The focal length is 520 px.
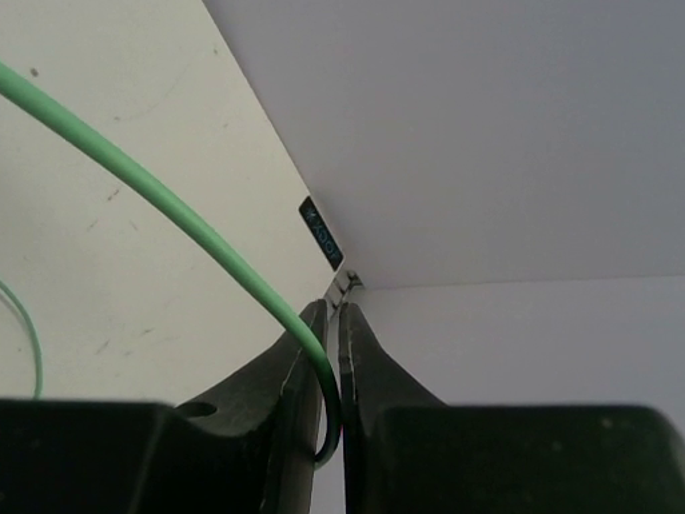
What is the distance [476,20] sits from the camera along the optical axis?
1.541 feet

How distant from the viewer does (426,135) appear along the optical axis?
22.49 inches

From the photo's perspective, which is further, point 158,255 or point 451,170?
point 451,170

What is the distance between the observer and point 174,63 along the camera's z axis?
0.528 metres

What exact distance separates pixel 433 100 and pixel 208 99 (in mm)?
239

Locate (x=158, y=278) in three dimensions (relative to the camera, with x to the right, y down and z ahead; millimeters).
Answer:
(-173, 20, 495)

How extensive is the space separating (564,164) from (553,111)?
0.061m

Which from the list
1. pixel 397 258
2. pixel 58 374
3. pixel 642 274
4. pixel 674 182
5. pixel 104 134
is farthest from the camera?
pixel 397 258

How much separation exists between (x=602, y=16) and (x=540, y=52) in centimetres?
5.7

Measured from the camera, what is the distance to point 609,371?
0.512 meters

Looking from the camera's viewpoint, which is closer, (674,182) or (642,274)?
(674,182)

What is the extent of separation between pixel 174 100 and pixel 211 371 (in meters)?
0.276

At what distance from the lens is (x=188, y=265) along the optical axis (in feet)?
1.722

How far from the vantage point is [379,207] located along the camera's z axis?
0.669m

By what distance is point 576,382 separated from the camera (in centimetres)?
52.0

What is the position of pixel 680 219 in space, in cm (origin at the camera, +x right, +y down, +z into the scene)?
(34.2, -3.8, 51.6)

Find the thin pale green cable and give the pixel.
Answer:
(127,168)

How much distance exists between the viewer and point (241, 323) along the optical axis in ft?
1.887
